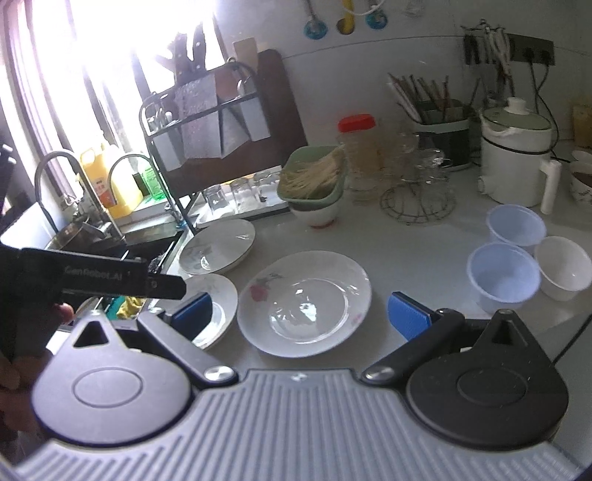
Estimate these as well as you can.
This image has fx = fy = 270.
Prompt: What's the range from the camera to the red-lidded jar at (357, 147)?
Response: 58.8 cm

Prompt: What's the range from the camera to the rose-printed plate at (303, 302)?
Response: 42.3 cm

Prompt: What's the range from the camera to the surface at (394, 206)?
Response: 57.1 cm

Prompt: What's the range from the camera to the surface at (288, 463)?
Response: 3.2 cm

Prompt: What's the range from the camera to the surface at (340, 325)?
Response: 36.7 cm

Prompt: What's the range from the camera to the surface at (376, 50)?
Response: 57.0 cm

